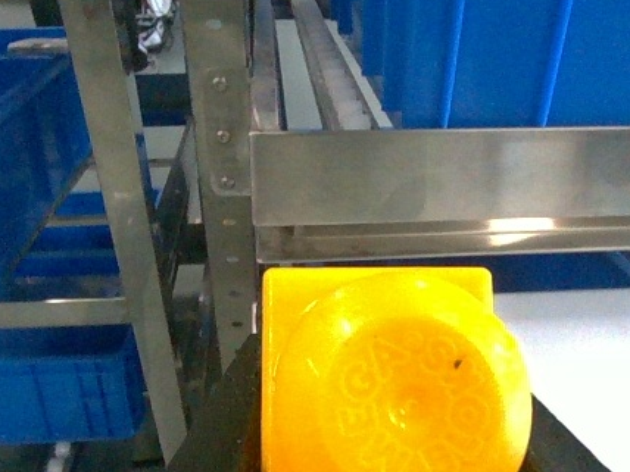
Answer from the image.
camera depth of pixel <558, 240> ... 18 in
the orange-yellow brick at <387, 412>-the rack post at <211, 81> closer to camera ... The orange-yellow brick
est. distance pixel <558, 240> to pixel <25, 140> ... 22 in
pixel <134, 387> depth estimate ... 35 in
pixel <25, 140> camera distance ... 26 in
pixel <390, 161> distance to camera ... 16 in
